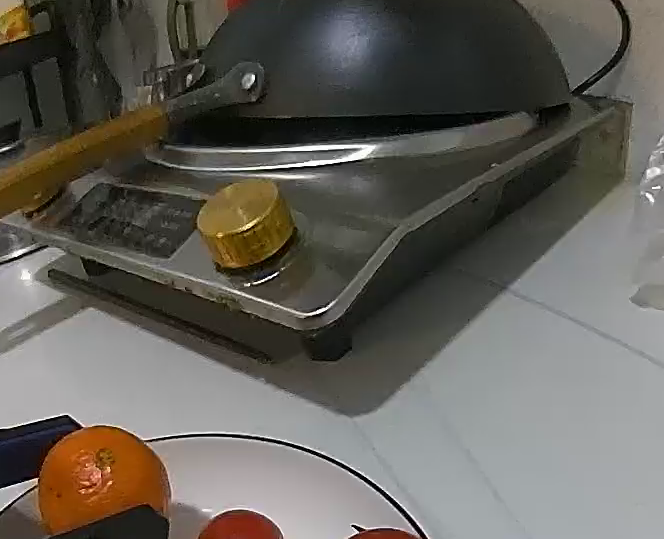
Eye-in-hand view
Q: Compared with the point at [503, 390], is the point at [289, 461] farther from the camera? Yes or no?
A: No
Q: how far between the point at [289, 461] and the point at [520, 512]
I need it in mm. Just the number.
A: 89
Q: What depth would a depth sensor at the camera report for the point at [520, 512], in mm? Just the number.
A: 210
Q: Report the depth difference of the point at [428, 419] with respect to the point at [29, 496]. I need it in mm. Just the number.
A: 64
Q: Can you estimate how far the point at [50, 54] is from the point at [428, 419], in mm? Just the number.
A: 943
